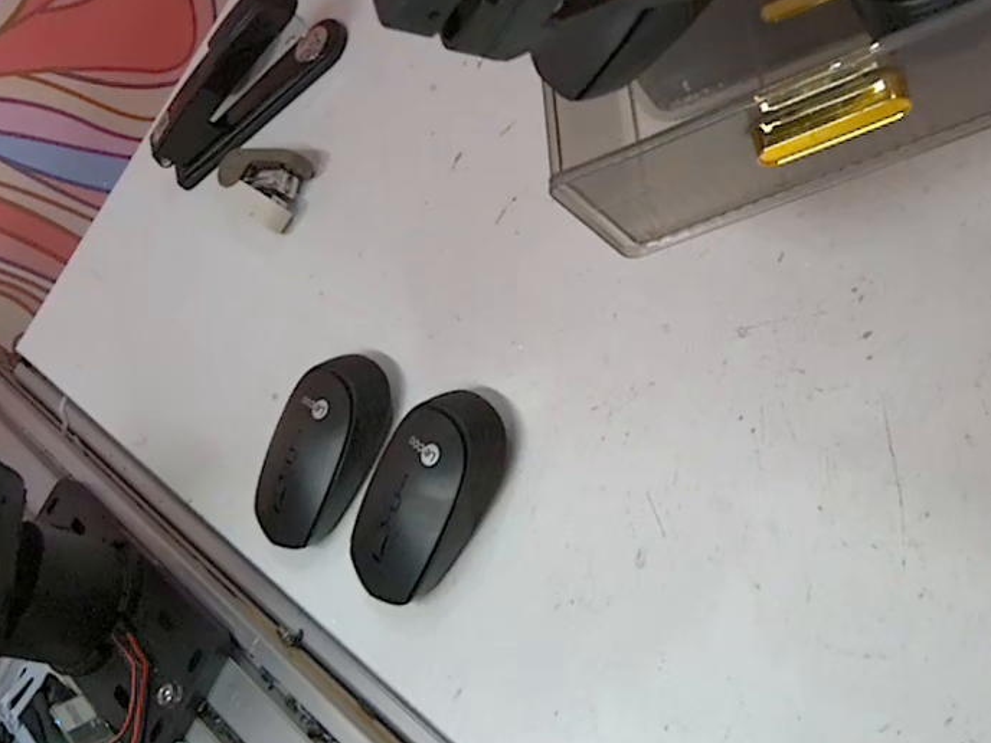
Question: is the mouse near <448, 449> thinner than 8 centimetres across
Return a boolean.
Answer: true

